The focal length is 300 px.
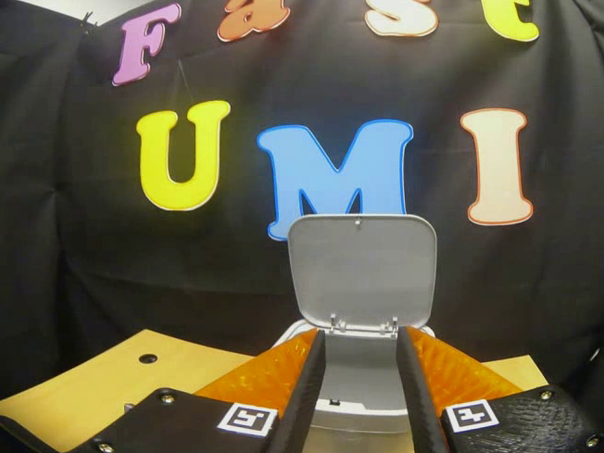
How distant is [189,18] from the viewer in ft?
2.125

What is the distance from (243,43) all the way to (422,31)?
46.3 cm

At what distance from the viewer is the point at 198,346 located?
0.755 m

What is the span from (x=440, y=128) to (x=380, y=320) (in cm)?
46.4

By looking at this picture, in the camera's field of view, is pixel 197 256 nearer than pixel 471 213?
No

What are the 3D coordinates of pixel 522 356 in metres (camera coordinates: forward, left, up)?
(0.555, -0.561, -0.423)

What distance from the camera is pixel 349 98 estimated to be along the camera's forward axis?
589mm

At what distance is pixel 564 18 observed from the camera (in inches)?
14.58

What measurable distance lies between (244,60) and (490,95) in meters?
0.615

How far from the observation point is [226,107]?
659 mm

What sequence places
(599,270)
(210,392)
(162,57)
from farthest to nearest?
(162,57) > (599,270) > (210,392)

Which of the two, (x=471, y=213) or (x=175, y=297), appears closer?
(x=471, y=213)

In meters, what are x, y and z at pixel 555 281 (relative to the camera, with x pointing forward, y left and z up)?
(0.523, -0.616, -0.176)

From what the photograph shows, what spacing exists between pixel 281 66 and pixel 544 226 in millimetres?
773

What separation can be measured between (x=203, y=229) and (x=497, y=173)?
0.716 m

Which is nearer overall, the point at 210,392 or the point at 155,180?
the point at 210,392

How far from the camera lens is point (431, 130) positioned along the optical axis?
55.8 centimetres

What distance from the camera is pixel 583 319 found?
49.9 centimetres

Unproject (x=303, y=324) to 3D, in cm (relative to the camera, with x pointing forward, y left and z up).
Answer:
(43.2, 0.3, -17.0)

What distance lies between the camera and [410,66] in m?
0.543

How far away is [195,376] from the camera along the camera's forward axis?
61.5 cm

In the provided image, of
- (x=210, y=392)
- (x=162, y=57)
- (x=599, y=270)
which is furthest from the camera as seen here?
(x=162, y=57)

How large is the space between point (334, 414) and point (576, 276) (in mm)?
716
